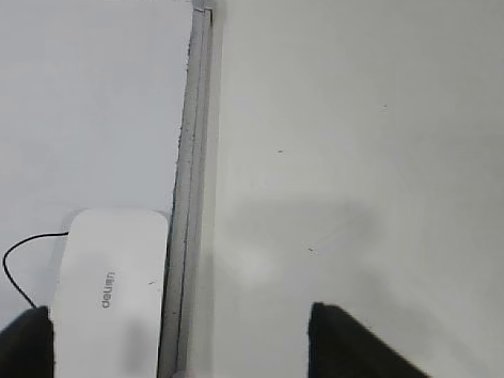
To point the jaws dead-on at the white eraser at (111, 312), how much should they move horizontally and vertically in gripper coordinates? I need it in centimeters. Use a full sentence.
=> It's 3.5 cm left and 8.7 cm down in the gripper's frame.
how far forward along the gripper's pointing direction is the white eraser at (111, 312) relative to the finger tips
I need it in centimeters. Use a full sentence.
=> The gripper's remaining advance to be level with the white eraser at (111, 312) is 14.5 cm.
